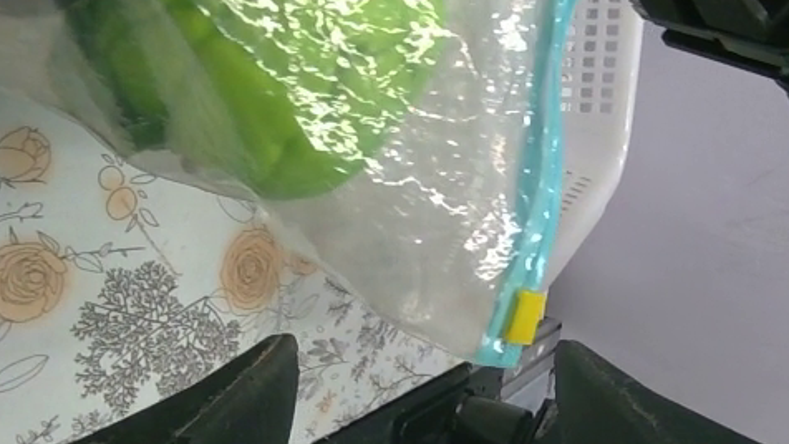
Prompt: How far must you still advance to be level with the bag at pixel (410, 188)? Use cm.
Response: Looks like 2.4 centimeters.

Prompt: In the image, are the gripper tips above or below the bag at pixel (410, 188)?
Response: In the image, the gripper tips are below the bag at pixel (410, 188).

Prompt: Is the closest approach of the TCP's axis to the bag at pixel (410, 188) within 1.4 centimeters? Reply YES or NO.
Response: NO

